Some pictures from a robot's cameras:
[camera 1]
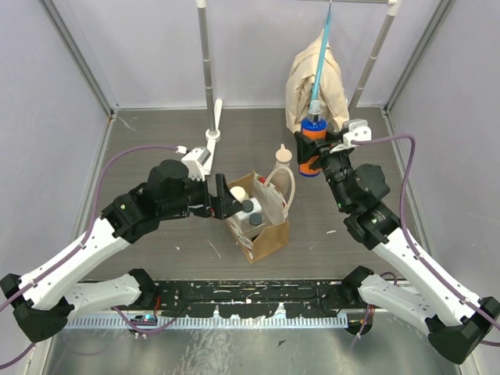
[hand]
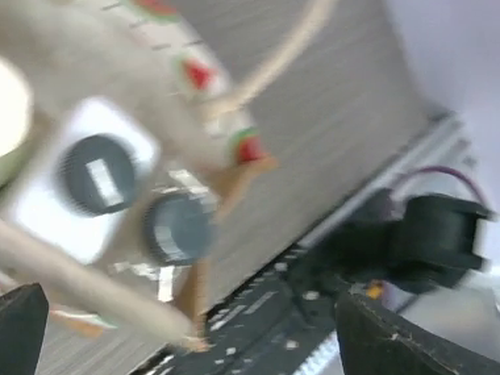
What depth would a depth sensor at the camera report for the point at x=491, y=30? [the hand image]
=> about 69.5 centimetres
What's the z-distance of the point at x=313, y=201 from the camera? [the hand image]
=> about 57.0 centimetres
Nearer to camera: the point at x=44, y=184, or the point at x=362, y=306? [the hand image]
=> the point at x=362, y=306
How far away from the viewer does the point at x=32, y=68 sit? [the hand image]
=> about 34.4 centimetres
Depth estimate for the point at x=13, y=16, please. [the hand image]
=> about 29.6 centimetres
